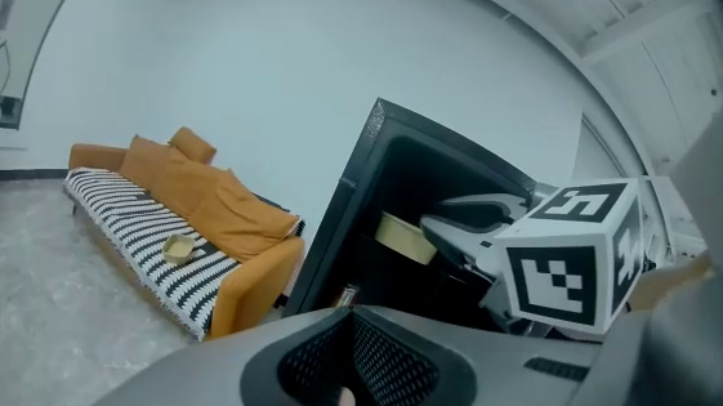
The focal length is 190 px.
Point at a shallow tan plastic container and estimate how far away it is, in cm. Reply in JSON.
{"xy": [405, 239], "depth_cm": 28.8}
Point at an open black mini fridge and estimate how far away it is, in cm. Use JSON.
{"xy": [346, 224], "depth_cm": 23.1}
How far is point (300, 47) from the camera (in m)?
1.017
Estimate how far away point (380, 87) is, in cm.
103.3
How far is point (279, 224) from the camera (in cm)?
99.1
